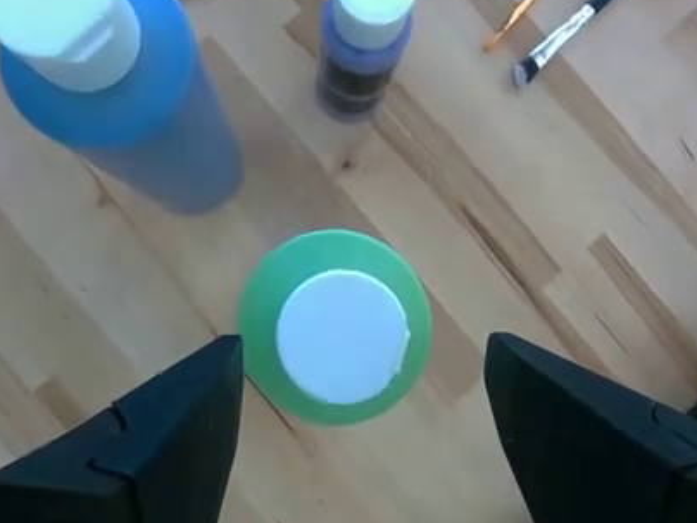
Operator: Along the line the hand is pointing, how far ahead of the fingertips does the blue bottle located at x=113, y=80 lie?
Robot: approx. 4.4 centimetres
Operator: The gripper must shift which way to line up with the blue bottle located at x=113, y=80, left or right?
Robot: left
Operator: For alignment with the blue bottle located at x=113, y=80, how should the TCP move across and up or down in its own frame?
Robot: 6.1 centimetres to the left, 5.1 centimetres up
